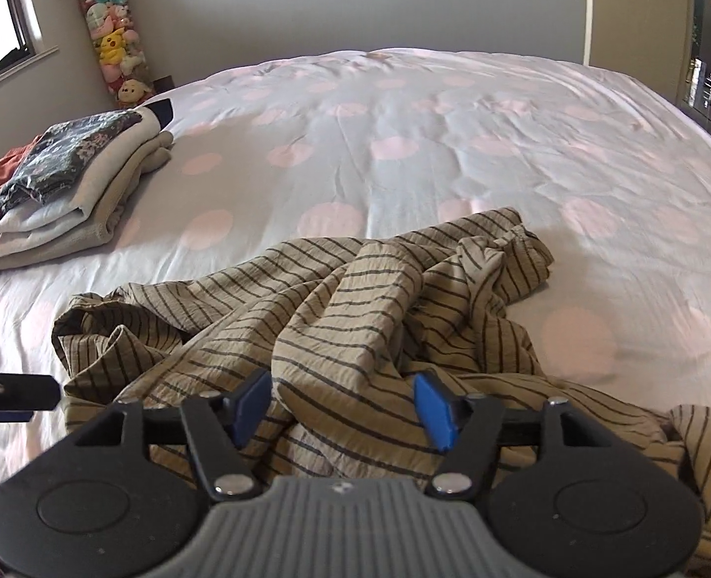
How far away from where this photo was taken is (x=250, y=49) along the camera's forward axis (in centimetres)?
161.0

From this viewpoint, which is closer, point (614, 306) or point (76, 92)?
point (614, 306)

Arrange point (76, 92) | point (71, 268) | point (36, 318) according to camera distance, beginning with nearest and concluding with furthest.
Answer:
point (36, 318), point (71, 268), point (76, 92)

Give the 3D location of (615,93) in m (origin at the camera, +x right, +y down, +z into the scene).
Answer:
(0.668, -0.496, 0.666)

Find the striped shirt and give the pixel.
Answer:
(351, 312)

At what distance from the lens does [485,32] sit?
142.2 centimetres

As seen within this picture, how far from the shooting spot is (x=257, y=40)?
1.571m

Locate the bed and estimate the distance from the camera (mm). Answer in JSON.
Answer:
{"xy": [450, 119], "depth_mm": 558}

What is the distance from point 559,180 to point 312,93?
0.550 meters

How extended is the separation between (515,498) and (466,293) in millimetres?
216

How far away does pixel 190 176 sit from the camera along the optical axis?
0.522m

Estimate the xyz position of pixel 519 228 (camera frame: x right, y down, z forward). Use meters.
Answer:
(0.153, -0.056, 0.318)

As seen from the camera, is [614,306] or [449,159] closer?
[614,306]

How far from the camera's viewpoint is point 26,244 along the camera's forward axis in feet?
1.321

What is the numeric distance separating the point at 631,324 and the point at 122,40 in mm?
2306

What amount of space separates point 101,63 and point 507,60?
2.011 m

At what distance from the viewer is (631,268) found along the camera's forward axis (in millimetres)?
307

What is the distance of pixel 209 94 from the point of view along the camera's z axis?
86.6 cm

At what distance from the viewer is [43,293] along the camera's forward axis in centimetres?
38.4
